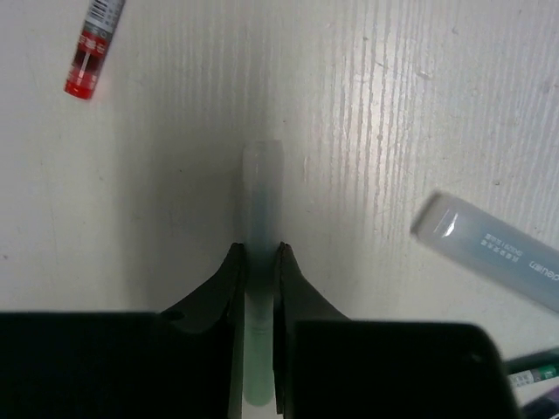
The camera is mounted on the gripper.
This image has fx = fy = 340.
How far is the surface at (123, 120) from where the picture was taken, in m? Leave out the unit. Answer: 0.144
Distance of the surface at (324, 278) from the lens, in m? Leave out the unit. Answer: 0.157
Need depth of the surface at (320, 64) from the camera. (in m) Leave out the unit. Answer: 0.136
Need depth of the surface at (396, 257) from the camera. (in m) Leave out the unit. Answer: 0.154
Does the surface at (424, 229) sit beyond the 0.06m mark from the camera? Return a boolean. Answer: true
